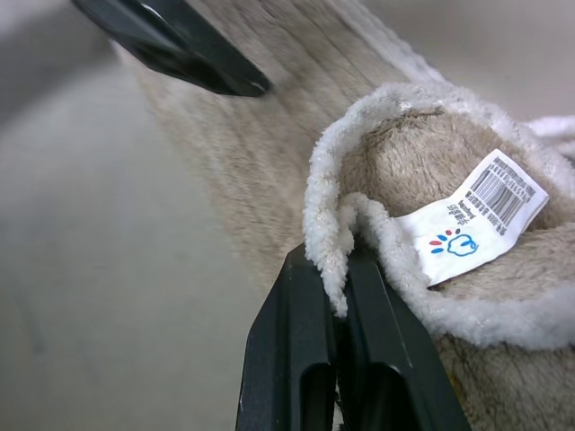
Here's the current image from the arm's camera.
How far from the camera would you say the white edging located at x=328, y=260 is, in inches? 2.8 inches
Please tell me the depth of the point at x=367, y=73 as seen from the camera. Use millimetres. 153 millimetres
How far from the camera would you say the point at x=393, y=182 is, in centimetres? 10.7 centimetres
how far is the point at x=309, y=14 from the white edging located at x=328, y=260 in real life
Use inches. 5.5 inches
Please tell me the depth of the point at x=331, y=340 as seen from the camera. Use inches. 2.4 inches
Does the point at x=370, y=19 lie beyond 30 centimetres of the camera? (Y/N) N
